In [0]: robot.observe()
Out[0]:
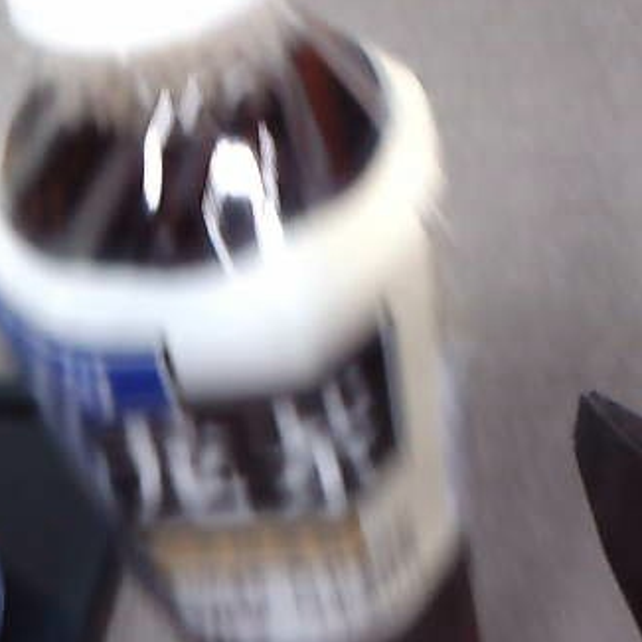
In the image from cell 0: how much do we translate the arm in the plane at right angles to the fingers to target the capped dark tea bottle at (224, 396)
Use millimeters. 4 mm to the left, 12 mm up.
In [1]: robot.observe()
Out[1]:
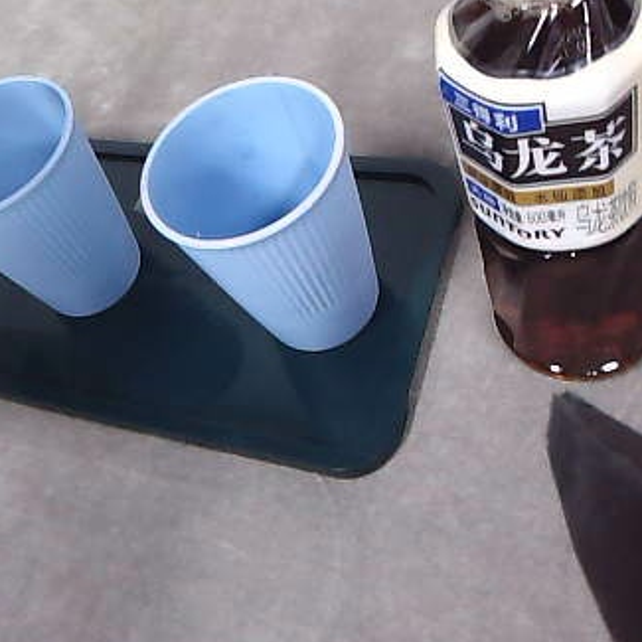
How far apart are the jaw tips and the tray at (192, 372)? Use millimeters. 304 mm.
